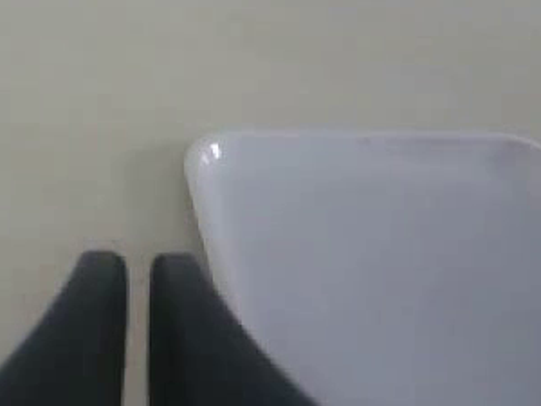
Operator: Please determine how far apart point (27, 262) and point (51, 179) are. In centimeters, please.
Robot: 5.2 cm.
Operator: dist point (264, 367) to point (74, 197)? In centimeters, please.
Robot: 30.7 cm.
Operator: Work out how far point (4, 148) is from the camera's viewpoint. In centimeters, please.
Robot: 39.7 cm.
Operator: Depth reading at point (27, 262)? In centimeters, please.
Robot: 34.8 cm.
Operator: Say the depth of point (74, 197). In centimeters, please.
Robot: 38.1 cm.
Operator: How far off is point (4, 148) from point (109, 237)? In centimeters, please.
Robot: 7.3 cm.
